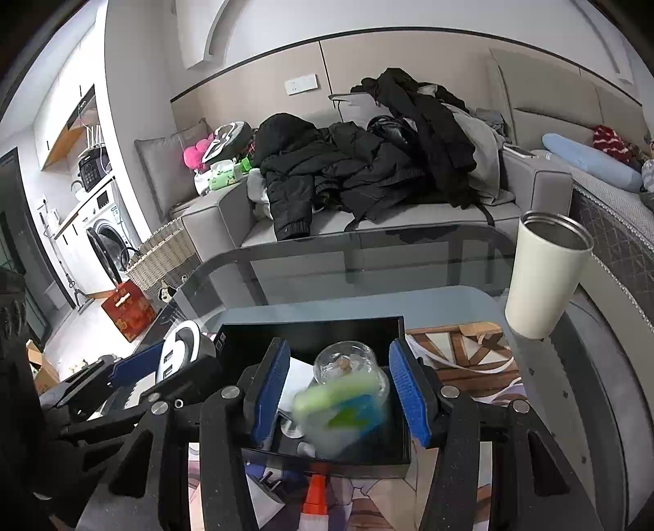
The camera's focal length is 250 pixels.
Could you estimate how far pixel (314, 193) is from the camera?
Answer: 782 mm
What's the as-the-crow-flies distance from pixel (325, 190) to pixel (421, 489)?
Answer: 822 mm
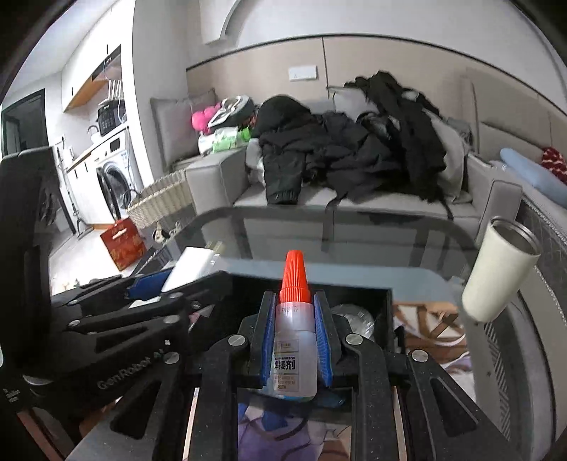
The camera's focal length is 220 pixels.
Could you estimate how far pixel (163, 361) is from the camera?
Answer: 61 mm
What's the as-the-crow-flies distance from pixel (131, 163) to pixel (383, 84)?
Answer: 1491 mm
